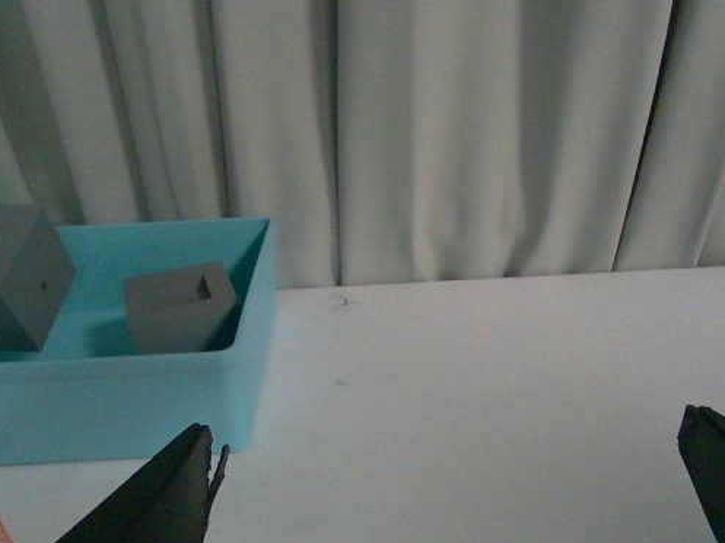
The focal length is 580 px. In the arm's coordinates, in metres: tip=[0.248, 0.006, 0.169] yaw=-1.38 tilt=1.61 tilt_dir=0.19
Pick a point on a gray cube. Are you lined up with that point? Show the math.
Gray cube: at (178, 307)
Going straight down, the gripper lands: below the image
Gap right in the image ≈ -0.177 m
Gap up in the image ≈ 0.341 m
Image right, in the arm's axes = (cos(yaw), sin(yaw)) = (cos(-1.38), sin(-1.38)) = (0.190, -0.982)
Image up, in the arm's axes = (-sin(yaw), cos(yaw)) = (0.982, 0.190)
Move = gap right * image right + gap up * image up = -0.177 * (0.190, -0.982) + 0.341 * (0.982, 0.190) = (0.301, 0.239) m
Goal = tip + move = (0.248, 0.006) + (0.301, 0.239) = (0.549, 0.245) m
Distance to move = sqrt(0.301^2 + 0.239^2) = 0.384 m
Lined up (within 0.02 m)? 0.384 >= 0.02, so no
